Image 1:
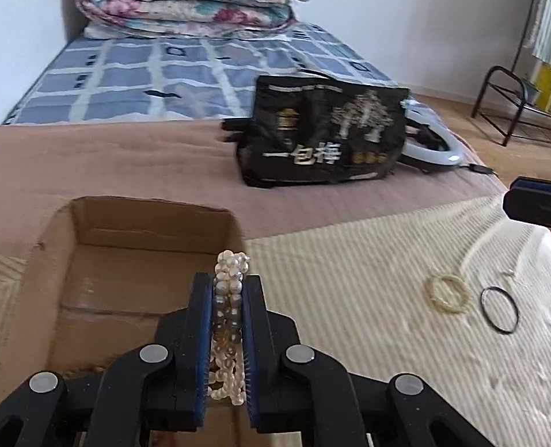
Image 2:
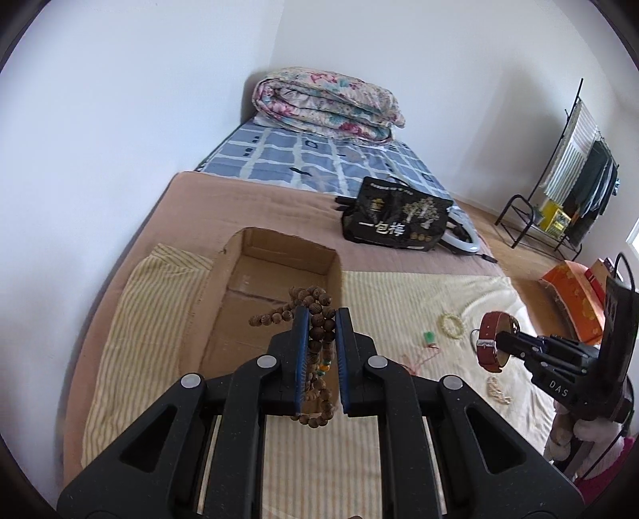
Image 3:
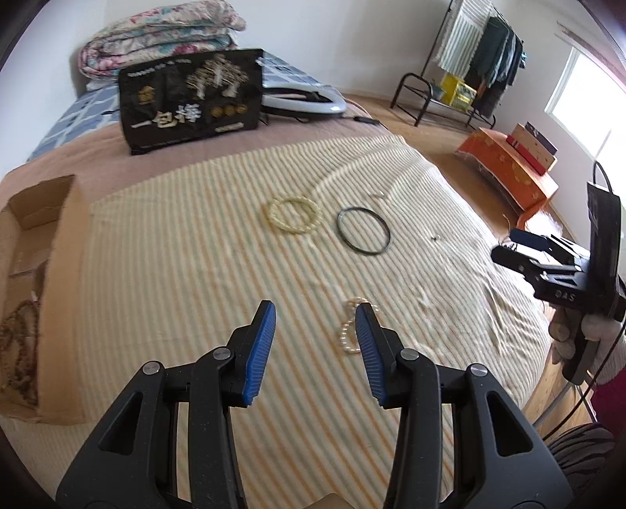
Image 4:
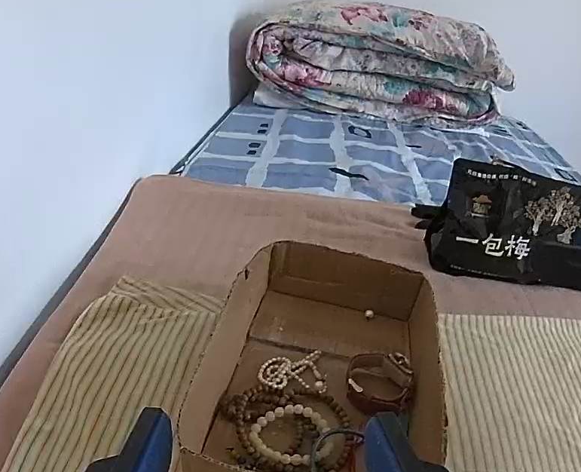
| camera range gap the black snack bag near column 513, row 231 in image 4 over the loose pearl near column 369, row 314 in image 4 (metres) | 0.08 |
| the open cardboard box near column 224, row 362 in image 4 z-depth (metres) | 0.36 |
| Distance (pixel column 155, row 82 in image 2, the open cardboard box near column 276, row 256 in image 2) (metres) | 0.41 |
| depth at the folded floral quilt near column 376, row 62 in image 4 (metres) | 1.19 |
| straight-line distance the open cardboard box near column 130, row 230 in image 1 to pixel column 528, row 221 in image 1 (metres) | 0.33 |
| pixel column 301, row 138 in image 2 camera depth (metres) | 1.01 |
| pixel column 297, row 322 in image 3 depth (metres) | 0.20 |
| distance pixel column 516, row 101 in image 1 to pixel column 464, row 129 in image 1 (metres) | 0.38 |
